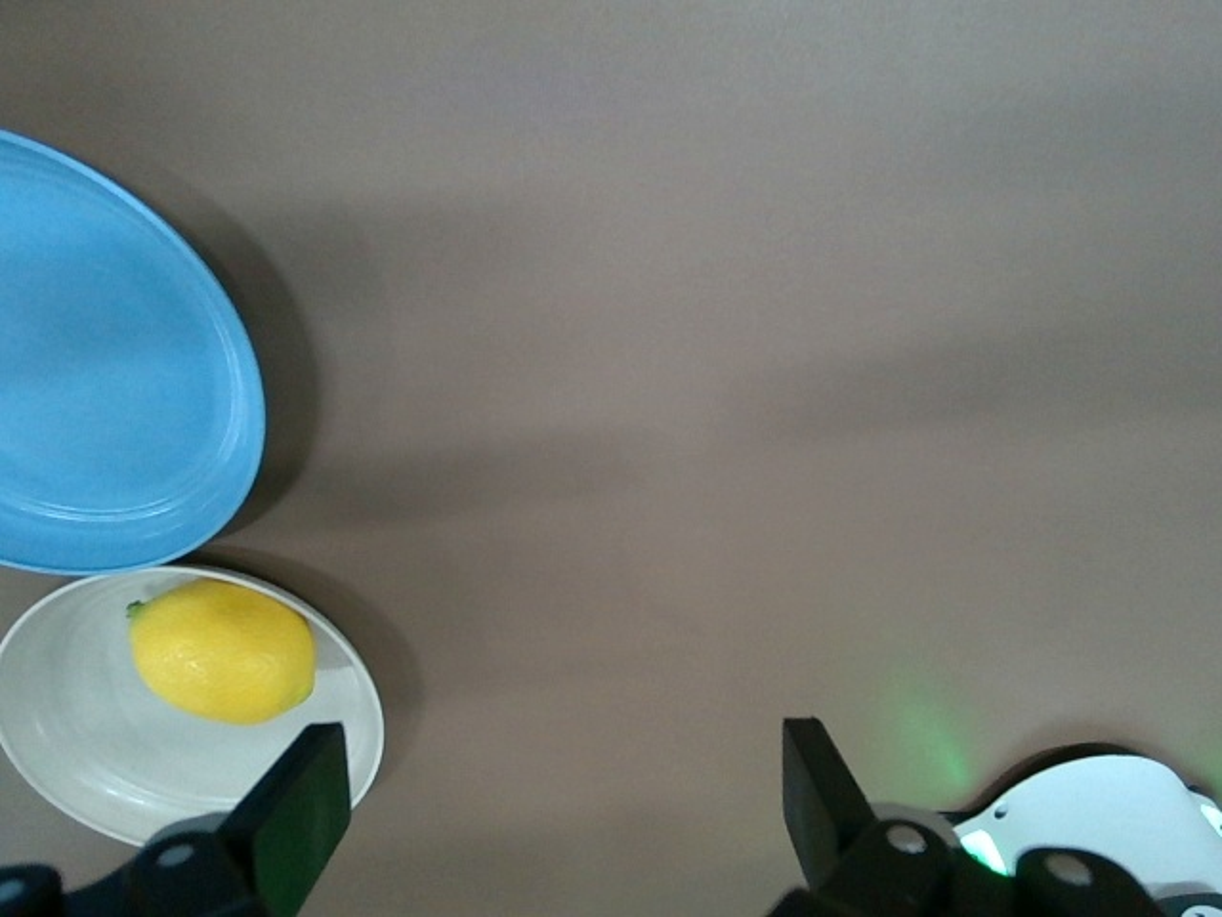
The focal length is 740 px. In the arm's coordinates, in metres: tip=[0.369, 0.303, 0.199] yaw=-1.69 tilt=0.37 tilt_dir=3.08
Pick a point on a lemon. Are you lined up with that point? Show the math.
Lemon: at (220, 650)
Where the gripper would land: (576, 386)
Offset right in the image ≈ -0.167 m
Offset up in the image ≈ -0.106 m
Image right, in the arm's axes = (cos(yaw), sin(yaw)) = (cos(-1.69), sin(-1.69)) = (-0.119, -0.993)
Image up, in the arm's axes = (-sin(yaw), cos(yaw)) = (0.993, -0.119)
Move = offset right · image right + offset up · image up = -0.167 · (-0.119, -0.993) + (-0.106) · (0.993, -0.119) = (-0.085, 0.178) m
Goal = tip + move = (0.369, 0.303) + (-0.085, 0.178) = (0.284, 0.481) m
Distance to move = √((-0.085)² + 0.178²) = 0.197 m
Lined up (within 0.02 m)? 0.197 ≥ 0.02, so no
